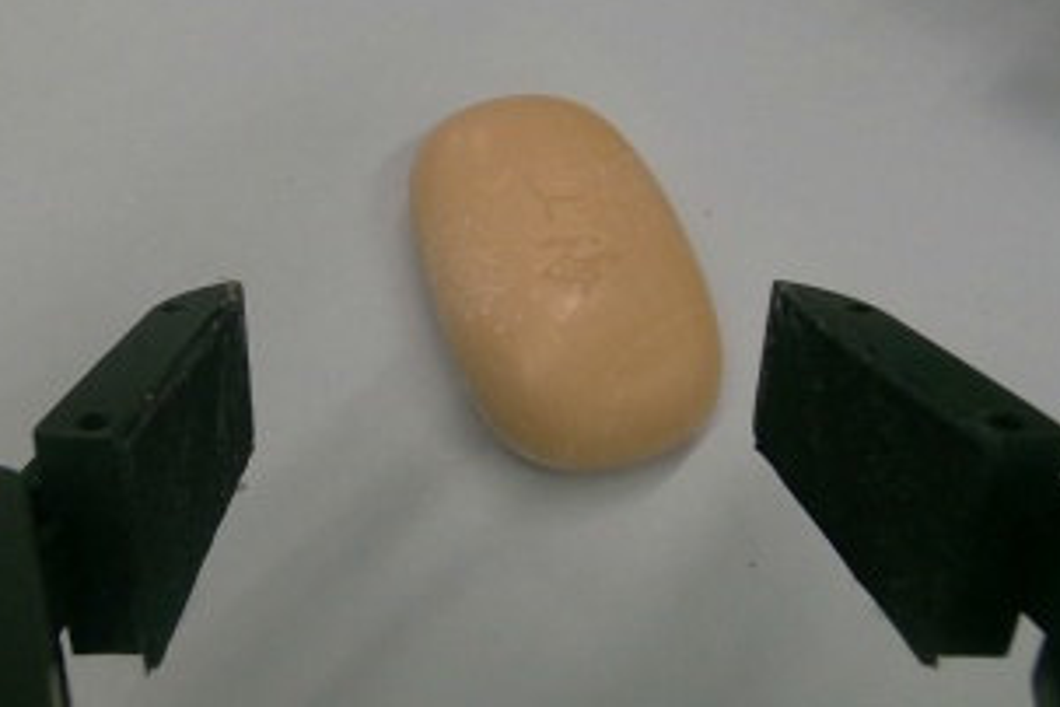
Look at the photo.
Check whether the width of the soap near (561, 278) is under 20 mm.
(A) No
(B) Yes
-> A
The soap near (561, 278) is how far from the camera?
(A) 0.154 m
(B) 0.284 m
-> A
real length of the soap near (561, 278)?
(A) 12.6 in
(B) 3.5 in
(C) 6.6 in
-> B
